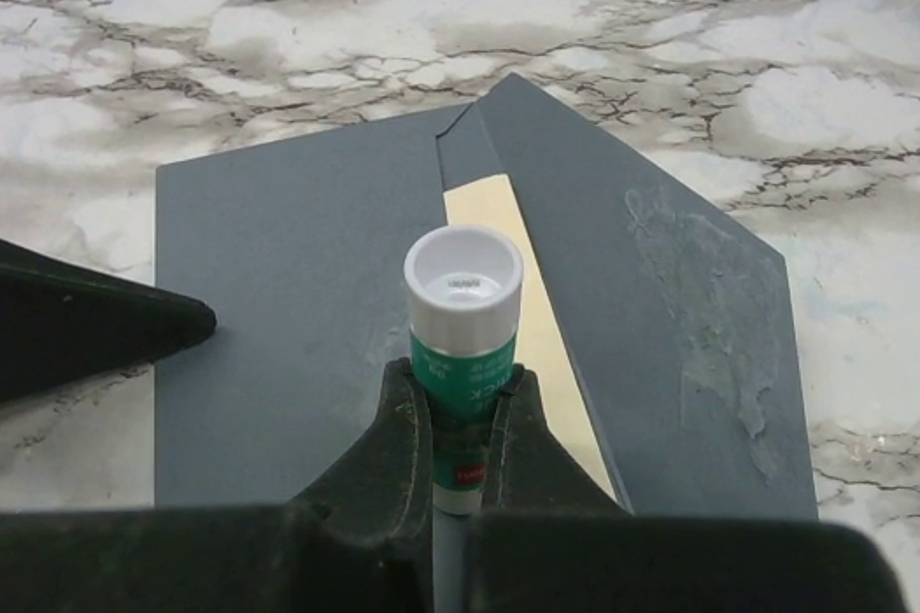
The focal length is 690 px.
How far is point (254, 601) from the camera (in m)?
0.04
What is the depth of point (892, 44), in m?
0.26
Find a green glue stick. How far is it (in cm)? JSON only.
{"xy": [465, 272], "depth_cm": 11.1}
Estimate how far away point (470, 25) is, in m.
0.27
